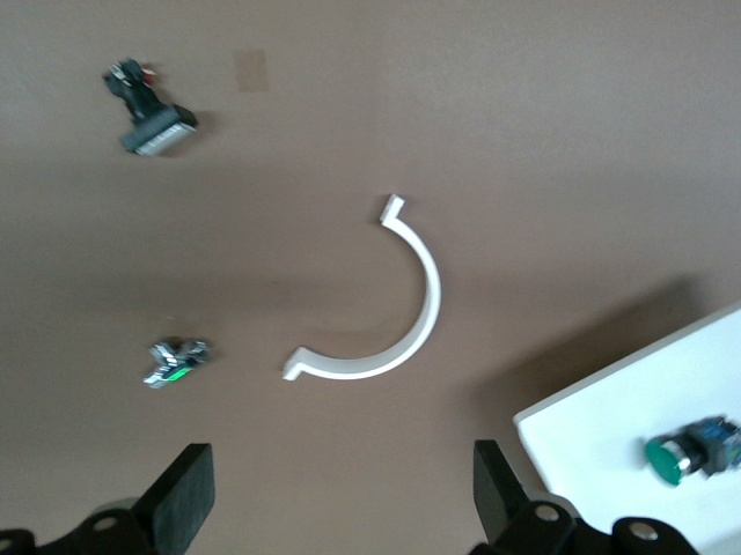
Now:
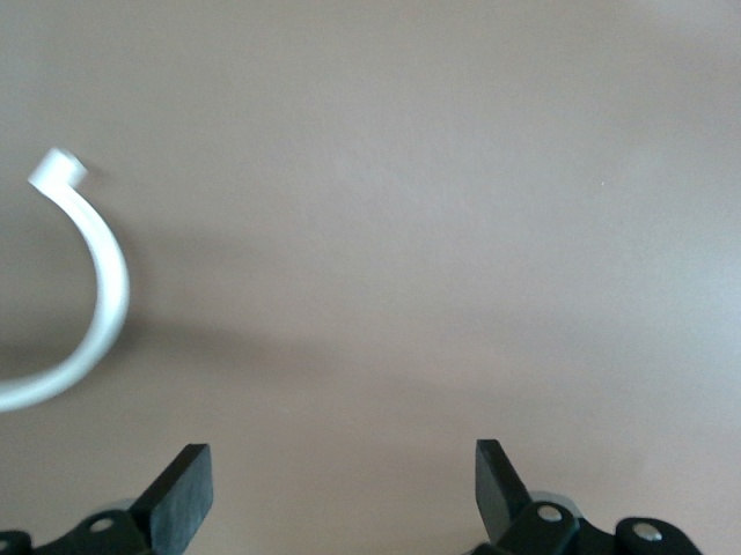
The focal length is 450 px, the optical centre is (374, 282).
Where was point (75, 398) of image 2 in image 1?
[413, 359]
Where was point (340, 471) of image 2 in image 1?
hidden
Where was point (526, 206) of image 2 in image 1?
out of view
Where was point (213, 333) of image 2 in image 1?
[498, 298]
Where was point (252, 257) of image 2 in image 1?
[521, 236]
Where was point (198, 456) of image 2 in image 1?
on the gripper
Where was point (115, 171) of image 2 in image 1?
[420, 197]
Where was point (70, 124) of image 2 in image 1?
[387, 172]
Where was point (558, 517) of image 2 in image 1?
on the gripper
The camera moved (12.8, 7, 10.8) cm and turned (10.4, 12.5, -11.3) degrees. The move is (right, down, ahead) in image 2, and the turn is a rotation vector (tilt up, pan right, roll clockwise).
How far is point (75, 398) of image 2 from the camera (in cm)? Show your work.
In image 1: (413, 359)
Lens distortion: small
Corrected for the turn = (413, 359) rotated by (-10.4, -12.5, 11.3) degrees = (289, 444)
Disparity in x = 289 − 75 = 214 px
Pixels from centre = 289 − 374 = -85 px
Depth = (focal length × move right − pixels from centre × move ahead) / disparity = (450 × 12.8 − (-85) × 10.8) / 214 = (5760 − (-918)) / 214 = 6678 / 214 = 31.2 cm
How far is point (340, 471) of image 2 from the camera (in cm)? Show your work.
In image 1: hidden, so can't triangulate
Depth by eye ≈ 37.1 cm
